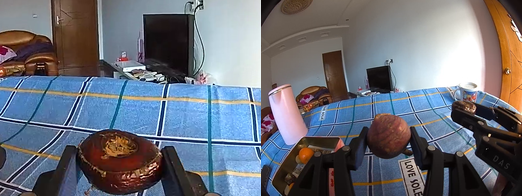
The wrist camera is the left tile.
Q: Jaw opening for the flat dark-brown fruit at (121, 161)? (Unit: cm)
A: That'd be about 3.7 centimetres.
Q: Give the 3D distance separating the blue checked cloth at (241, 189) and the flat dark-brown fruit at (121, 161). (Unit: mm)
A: The distance is about 199 millimetres.
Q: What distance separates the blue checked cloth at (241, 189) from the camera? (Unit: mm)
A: Estimated at 226 millimetres.
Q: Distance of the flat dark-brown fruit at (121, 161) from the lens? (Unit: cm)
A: About 10.4 centimetres from the camera.
